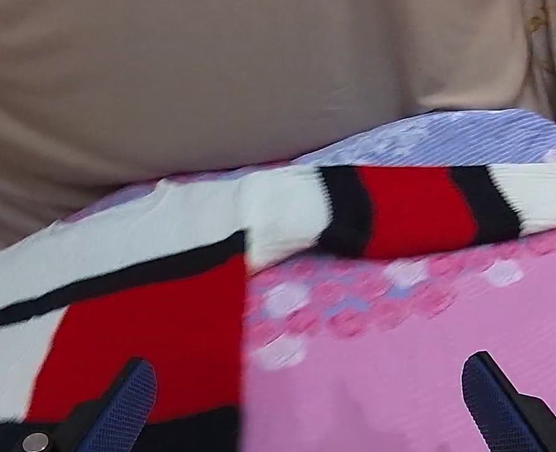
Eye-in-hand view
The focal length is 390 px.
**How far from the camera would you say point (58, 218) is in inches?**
around 25.5 inches

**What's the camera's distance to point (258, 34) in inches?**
around 18.8 inches

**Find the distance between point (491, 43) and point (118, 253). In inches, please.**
around 23.5 inches

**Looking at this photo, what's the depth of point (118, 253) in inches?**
around 16.7 inches

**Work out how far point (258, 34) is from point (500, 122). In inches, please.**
around 13.4 inches

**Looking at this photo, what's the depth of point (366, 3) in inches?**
around 18.3 inches

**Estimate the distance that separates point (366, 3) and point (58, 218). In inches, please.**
around 24.8 inches

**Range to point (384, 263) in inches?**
around 13.3 inches

